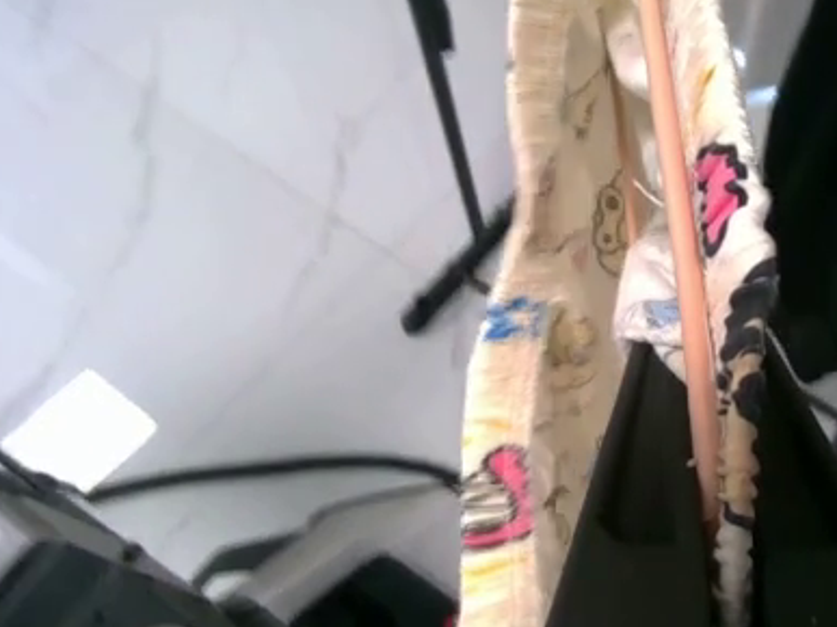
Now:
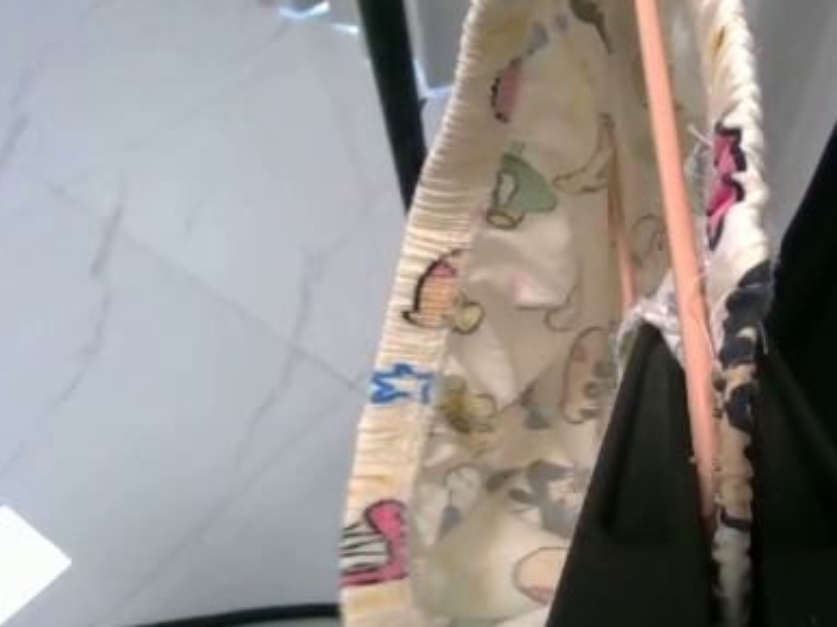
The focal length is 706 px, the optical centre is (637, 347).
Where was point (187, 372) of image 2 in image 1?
[231, 238]
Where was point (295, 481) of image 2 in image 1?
[336, 342]
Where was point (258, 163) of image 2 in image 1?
[288, 26]
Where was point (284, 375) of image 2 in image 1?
[322, 241]
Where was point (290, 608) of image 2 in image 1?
[337, 457]
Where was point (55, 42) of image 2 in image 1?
out of view
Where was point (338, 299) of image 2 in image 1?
[372, 166]
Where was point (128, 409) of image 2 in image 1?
[179, 272]
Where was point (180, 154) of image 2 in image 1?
[210, 18]
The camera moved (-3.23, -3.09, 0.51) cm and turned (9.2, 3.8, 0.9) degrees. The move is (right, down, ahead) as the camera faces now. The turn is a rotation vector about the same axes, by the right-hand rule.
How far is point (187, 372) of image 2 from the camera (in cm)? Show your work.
Match in image 1: (231, 238)
Lens distortion: small
Corrected for the turn = (231, 238) rotated by (-9.2, -3.8, -0.9) degrees = (170, 357)
Parallax in x = 170 − 187 = -17 px
Pixels from centre = 170 − 637 = -467 px
Depth = (focal length × move right − pixels from centre × move ahead) ÷ parallax = (706 × (-3.23) − (-467) × 0.51) ÷ (-17) = (-2280.38 − (-238.17)) ÷ (-17) = -2042.21 ÷ (-17) = 120.1 cm
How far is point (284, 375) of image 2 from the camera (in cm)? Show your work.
Match in image 1: (322, 241)
Lens distortion: small
Corrected for the turn = (322, 241) rotated by (-9.2, -3.8, -0.9) degrees = (267, 359)
Parallax in x = 267 − 284 = -17 px
Pixels from centre = 267 − 637 = -370 px
Depth = (focal length × move right − pixels from centre × move ahead) ÷ parallax = (706 × (-3.23) − (-370) × 0.51) ÷ (-17) = (-2280.38 − (-188.7)) ÷ (-17) = -2091.68 ÷ (-17) = 123.0 cm
